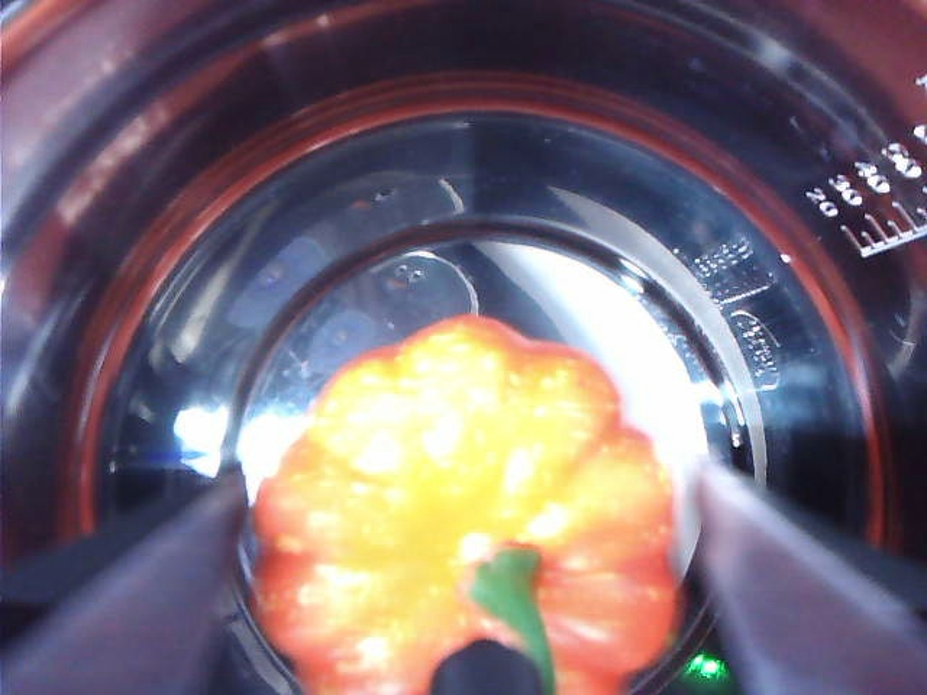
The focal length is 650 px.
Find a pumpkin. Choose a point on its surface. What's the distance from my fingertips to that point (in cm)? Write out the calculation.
Where the fingertips would meet: pixel (474, 471), depth ≈ 13.4 cm
Pumpkin: pixel (464, 500), depth ≈ 10.8 cm
Ahead = object depth - fingertip depth = 10.8 - 13.4 = -2.6 cm
Right of the fingertips ≈ -0.2 cm
Down from the fingertips ≈ 0.0 cm
Distance = √(ahead² + right² + down²) = √((-2.6)² + (-0.2)² + 0.0²) = 2.6 cm
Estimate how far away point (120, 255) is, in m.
0.136
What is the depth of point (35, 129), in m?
0.104
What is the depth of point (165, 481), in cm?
15.8
